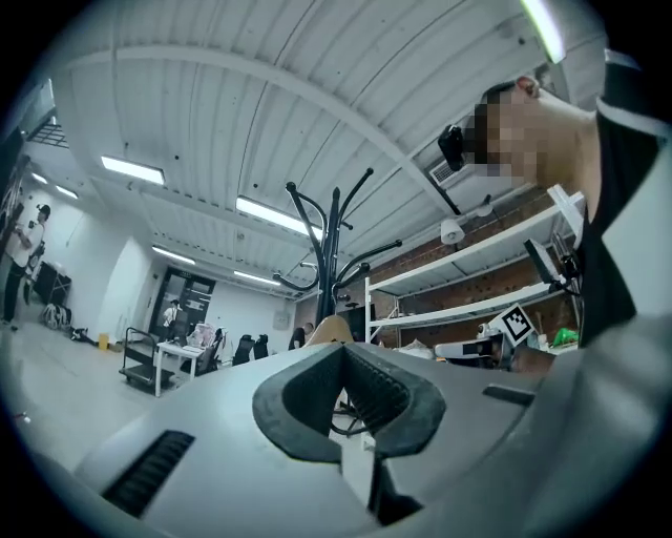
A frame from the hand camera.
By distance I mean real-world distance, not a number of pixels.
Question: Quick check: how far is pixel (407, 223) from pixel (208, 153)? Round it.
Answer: I'd say 283 centimeters.

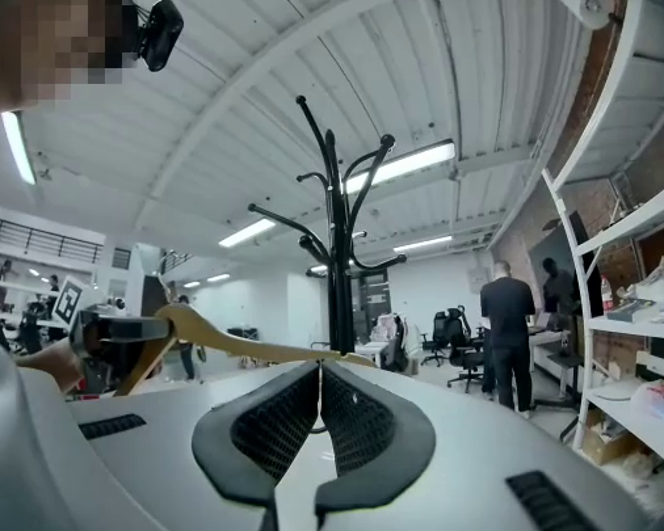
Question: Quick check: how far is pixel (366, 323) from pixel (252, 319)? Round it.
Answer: I'd say 289 centimeters.

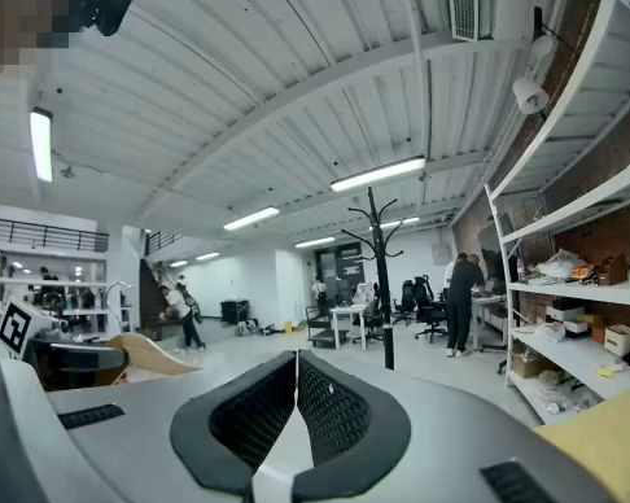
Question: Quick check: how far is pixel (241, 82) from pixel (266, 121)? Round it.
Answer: I'd say 40 centimeters.

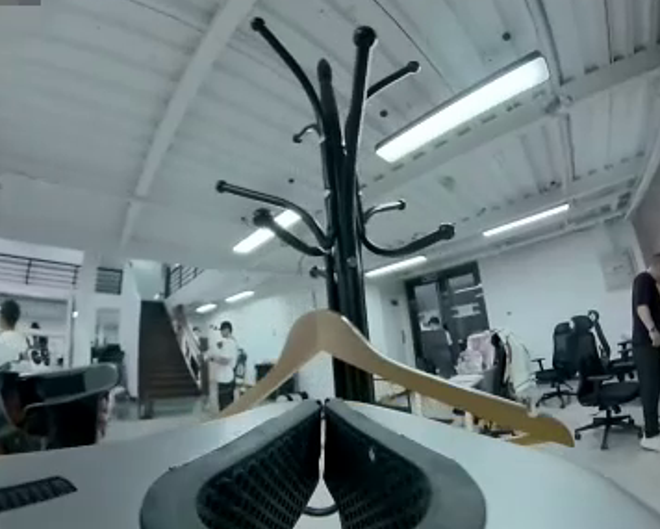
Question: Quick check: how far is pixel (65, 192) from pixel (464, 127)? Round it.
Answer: I'd say 415 centimeters.

